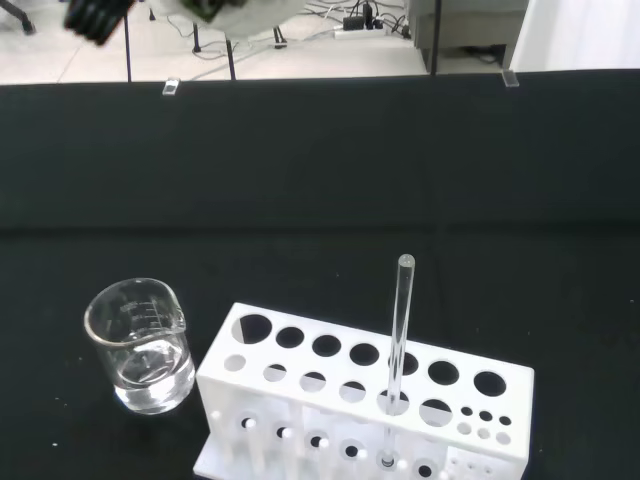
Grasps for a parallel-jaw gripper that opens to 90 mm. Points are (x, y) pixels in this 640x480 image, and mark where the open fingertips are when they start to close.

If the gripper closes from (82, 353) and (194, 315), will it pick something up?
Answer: Yes

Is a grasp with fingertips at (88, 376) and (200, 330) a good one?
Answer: Yes

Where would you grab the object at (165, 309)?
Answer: [[81, 355], [194, 313]]

